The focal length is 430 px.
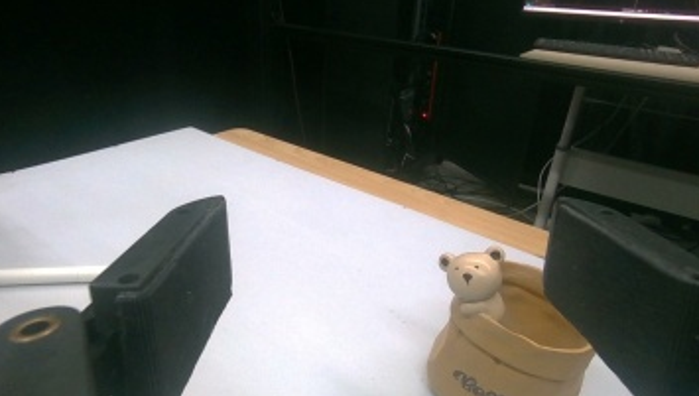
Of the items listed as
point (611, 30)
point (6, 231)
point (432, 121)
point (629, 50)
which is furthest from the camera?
point (432, 121)

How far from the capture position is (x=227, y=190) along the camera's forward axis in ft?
1.620

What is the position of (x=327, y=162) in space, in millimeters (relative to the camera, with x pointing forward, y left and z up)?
(632, 32, 52)

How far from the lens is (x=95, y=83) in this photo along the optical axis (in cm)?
102.8

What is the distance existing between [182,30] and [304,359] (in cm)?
116.1

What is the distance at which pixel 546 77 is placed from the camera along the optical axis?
1.033 metres

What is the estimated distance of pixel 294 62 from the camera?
1473 mm

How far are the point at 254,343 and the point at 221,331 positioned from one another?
0.089 ft

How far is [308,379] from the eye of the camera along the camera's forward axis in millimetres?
269

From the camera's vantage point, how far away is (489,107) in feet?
6.011

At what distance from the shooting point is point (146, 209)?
441mm

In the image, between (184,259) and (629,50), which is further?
(629,50)

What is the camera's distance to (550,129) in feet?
5.528

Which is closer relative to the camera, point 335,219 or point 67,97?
point 335,219

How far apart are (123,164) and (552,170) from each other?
1.492 metres

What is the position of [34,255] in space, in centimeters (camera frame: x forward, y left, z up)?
(35.6, 26.8, -4.9)

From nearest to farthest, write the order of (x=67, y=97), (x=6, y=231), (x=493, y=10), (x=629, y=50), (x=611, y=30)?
(x=6, y=231)
(x=67, y=97)
(x=629, y=50)
(x=611, y=30)
(x=493, y=10)

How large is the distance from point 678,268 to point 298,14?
4.953 ft

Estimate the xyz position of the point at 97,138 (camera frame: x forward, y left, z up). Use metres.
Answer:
(1.065, 0.640, 0.150)

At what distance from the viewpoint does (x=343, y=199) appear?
0.490m

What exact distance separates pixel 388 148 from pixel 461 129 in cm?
38.1
